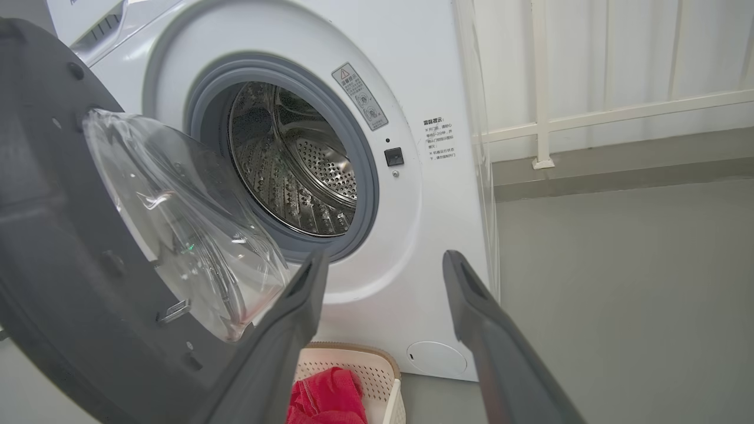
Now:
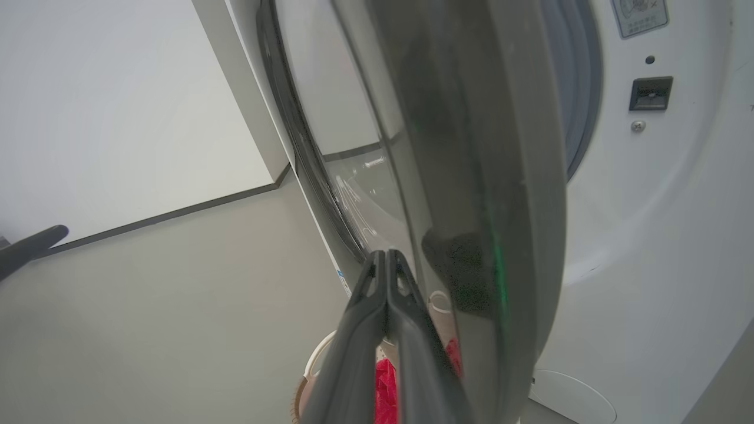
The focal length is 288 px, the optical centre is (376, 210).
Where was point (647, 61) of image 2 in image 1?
[386, 141]
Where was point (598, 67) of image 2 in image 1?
[367, 146]
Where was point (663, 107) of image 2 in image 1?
[402, 162]
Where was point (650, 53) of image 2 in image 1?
[386, 137]
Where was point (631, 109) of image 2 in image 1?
[389, 165]
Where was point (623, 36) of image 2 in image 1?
[372, 130]
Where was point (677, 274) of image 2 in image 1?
[443, 250]
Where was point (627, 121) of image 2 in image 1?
[390, 171]
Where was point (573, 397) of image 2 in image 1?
[437, 358]
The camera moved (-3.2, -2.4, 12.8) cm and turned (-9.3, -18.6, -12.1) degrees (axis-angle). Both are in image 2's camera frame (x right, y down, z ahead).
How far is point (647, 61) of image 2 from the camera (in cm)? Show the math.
In image 1: (386, 141)
Lens distortion: too large to triangulate
Depth by eye: about 17.3 cm
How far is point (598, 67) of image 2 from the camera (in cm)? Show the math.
In image 1: (367, 146)
Lens distortion: too large to triangulate
Depth by eye: about 19.1 cm
